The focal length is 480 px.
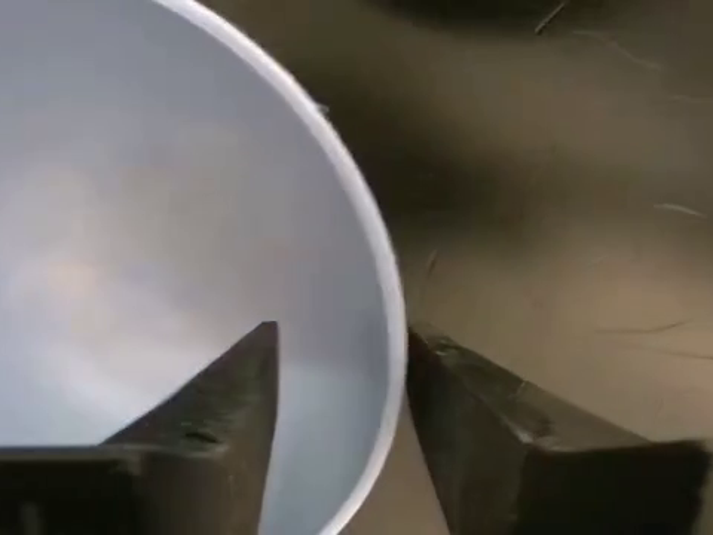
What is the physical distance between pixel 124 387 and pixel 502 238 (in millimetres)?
130

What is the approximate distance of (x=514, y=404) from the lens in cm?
7.6

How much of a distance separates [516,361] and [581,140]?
0.07 meters

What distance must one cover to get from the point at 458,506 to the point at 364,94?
0.11 meters

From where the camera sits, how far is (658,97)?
0.14 meters

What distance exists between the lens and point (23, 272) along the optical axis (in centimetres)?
13.8

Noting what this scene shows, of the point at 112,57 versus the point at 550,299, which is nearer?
the point at 112,57

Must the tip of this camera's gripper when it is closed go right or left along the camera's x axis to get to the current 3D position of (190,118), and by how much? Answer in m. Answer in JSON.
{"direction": "left", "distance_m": 0.041}

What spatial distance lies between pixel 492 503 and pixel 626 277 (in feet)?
0.35

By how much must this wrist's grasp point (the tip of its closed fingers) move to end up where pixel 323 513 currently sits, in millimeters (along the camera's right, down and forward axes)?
(-7, 40, 4)

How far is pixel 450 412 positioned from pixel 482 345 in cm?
8.3

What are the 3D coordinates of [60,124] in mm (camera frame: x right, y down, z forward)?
(-78, -38, 119)

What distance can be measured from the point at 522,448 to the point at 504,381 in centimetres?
1.7

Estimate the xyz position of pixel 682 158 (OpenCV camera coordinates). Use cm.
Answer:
(9.3, -3.1, 14.8)

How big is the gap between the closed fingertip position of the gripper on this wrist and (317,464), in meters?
0.04

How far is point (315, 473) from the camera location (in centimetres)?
12.1

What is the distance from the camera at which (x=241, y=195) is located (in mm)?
129

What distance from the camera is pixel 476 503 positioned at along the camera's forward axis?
8.4 centimetres

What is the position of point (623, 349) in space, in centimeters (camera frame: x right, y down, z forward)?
(8.7, 2.7, 16.8)

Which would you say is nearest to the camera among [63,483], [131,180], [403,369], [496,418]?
[63,483]

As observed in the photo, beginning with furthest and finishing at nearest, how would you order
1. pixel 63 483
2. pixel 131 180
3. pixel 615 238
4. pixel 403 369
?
pixel 615 238
pixel 131 180
pixel 403 369
pixel 63 483

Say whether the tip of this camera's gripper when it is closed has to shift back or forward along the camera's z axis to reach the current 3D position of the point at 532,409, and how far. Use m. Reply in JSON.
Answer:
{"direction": "back", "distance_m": 0.036}

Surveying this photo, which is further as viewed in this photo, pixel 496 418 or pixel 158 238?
pixel 158 238

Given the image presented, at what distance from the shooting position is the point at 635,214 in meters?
0.15

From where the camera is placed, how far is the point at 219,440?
0.06 meters

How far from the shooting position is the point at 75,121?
0.12 meters
